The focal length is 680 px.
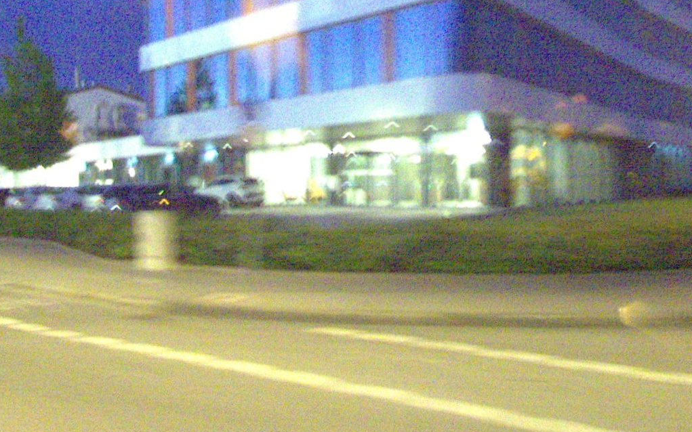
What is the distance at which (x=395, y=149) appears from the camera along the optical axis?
2993 cm

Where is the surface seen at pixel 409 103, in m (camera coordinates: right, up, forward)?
(2.00, 3.51, 21.81)

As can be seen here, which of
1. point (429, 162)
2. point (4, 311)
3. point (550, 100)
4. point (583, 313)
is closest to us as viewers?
point (583, 313)

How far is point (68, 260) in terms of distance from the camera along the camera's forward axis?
16.6 metres

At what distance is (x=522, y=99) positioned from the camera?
77.5 feet

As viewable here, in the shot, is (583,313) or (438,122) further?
(438,122)

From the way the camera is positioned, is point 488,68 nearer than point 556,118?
Yes

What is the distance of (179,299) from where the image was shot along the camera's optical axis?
9.98 meters

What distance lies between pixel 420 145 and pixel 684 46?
25396 millimetres

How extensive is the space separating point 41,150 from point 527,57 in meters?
20.6

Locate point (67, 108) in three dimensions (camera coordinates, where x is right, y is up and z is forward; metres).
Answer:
(-12.58, 4.71, 29.33)

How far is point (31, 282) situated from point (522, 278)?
9435 mm

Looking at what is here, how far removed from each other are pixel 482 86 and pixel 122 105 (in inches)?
2383

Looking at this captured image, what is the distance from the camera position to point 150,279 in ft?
40.9

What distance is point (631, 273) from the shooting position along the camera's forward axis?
10477 mm

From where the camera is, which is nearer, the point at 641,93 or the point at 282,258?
the point at 282,258

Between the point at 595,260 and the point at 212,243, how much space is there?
716cm

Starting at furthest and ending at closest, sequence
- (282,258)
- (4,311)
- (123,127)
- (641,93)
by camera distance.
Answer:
1. (123,127)
2. (641,93)
3. (282,258)
4. (4,311)

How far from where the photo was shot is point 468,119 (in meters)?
22.3

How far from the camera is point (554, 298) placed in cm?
897

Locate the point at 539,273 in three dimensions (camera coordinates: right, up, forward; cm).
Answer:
(284, -82, 1041)

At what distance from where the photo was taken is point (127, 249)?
1431cm

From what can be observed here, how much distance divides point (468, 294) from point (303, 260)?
288cm
